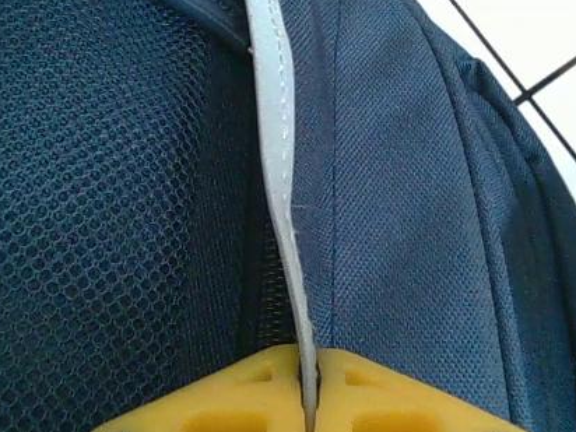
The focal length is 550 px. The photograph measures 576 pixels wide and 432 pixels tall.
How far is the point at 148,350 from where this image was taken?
0.101 metres

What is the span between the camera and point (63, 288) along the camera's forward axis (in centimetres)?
9.8

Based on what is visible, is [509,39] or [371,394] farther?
[509,39]

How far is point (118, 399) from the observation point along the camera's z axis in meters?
0.097

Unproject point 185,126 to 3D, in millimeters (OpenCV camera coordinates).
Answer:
(-22, -19, 117)

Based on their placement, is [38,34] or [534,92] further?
[534,92]

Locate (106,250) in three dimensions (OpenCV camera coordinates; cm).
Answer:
(-3.3, 0.6, 10.3)

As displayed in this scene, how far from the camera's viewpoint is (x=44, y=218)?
0.100 meters

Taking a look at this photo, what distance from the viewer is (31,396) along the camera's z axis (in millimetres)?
93

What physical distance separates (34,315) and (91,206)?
21 mm

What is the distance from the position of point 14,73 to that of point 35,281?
41mm

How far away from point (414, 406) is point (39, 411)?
0.061 metres

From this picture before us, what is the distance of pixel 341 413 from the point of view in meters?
0.071

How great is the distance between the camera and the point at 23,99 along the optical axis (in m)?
0.106

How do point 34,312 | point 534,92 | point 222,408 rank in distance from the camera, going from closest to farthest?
1. point 222,408
2. point 34,312
3. point 534,92

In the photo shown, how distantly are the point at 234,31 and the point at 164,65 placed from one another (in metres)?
0.017

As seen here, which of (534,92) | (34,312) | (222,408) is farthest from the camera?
(534,92)

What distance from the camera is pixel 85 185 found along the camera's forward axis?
4.14 inches

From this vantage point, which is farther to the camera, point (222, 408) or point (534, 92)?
point (534, 92)

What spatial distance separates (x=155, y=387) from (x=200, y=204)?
3.5cm

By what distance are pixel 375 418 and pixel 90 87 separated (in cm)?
8.3

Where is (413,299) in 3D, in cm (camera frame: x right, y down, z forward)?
(2.8, 1.8, 12.3)

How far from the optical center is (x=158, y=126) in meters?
0.114
